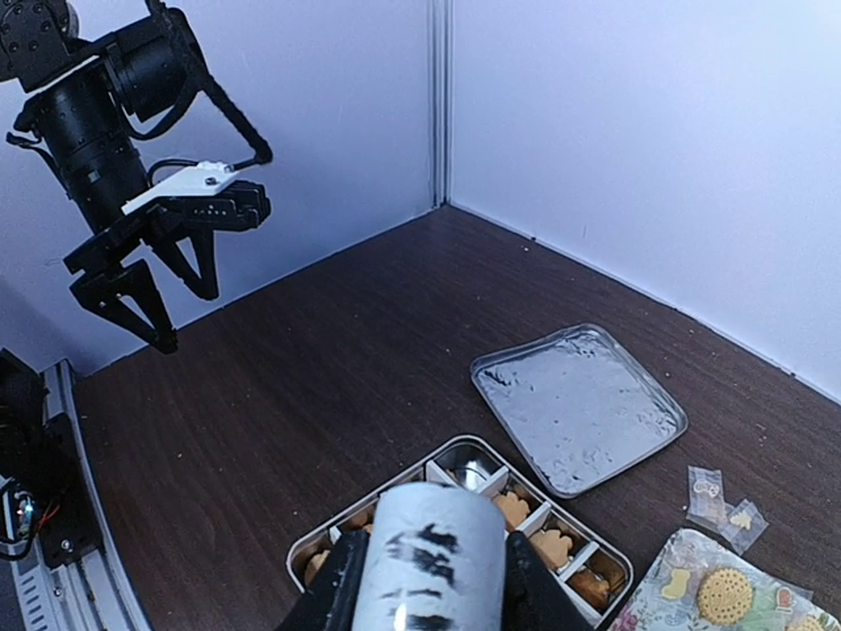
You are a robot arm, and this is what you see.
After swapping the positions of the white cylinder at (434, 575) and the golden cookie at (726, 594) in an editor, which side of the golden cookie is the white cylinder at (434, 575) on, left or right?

Right.

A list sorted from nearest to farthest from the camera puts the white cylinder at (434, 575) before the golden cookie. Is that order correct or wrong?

Correct.

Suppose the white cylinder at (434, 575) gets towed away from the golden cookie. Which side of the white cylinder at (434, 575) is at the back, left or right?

Right.

